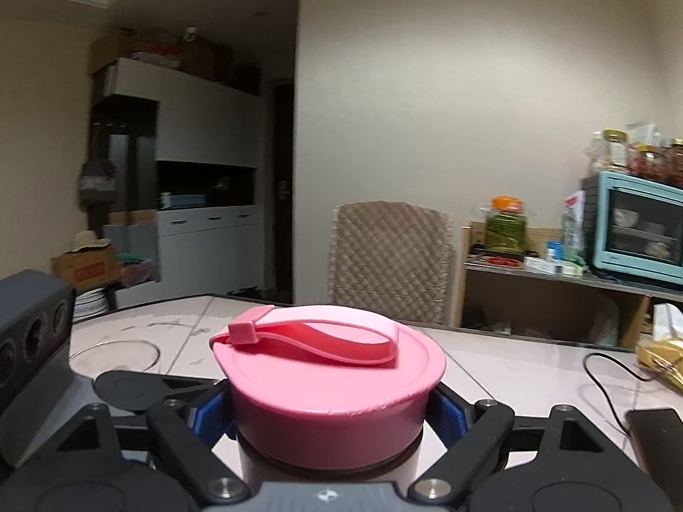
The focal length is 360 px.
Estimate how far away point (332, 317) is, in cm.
13.8
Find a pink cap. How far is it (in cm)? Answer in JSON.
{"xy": [327, 385], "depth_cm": 11.6}
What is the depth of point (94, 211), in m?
1.985
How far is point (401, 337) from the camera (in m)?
0.149
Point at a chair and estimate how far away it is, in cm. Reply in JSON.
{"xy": [388, 262], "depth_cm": 119.7}
